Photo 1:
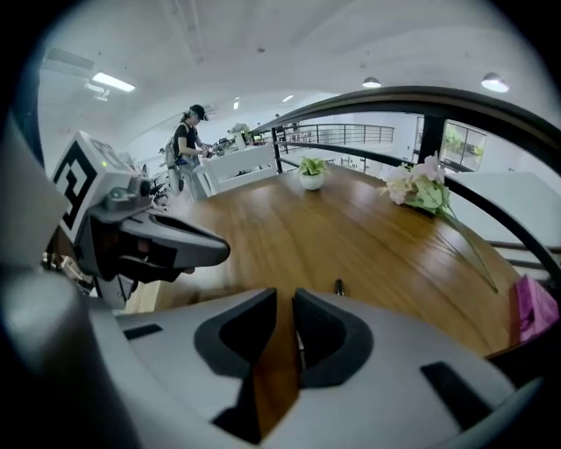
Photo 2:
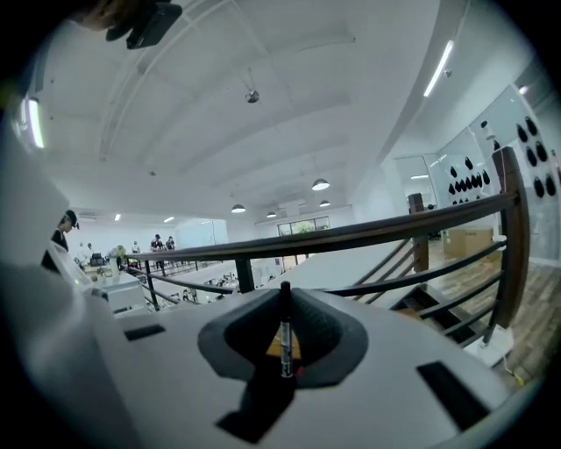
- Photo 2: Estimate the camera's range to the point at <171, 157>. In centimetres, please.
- approx. 269.1 centimeters
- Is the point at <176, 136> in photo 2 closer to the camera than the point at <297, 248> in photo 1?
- no
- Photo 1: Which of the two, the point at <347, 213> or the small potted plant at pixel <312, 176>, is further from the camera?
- the small potted plant at pixel <312, 176>
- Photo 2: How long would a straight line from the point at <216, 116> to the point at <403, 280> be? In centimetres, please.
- approx. 355.5 centimeters
